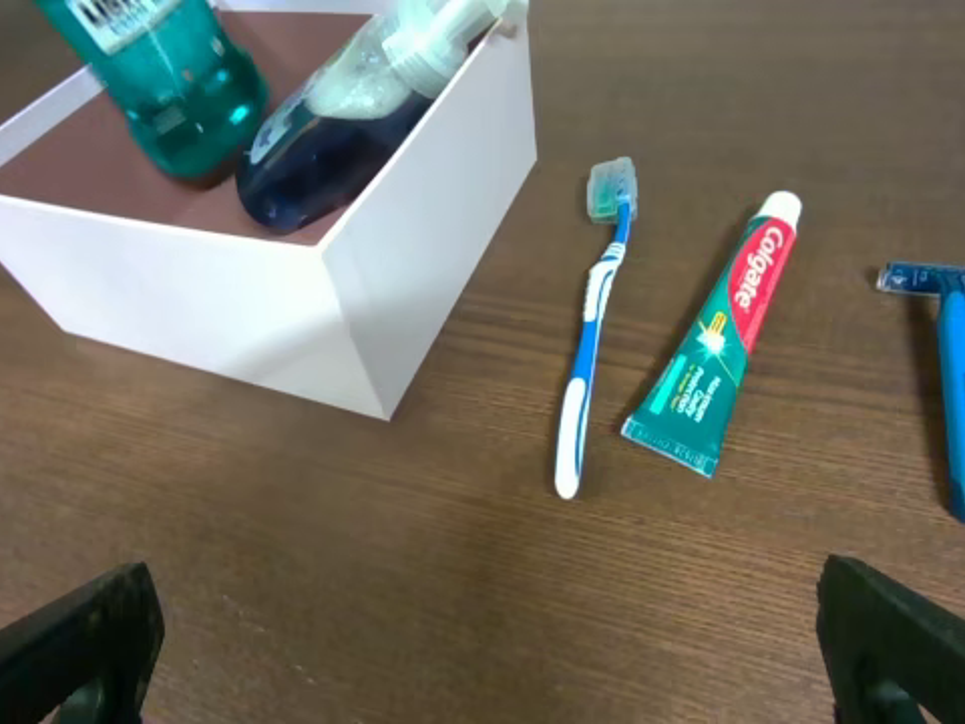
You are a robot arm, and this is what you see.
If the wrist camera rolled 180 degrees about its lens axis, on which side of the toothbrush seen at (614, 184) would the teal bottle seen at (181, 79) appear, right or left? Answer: right
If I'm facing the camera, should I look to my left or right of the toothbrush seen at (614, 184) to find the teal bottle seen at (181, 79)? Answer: right
